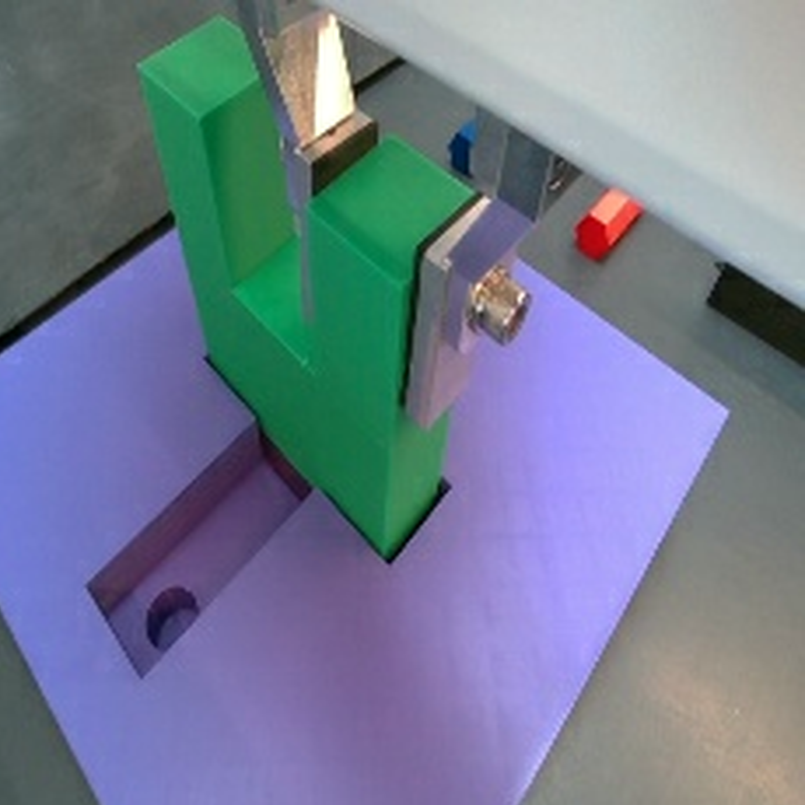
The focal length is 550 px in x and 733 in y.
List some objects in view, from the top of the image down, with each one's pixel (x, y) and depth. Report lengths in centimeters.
blue block: [460, 148]; 37.3 cm
red block: [610, 218]; 32.3 cm

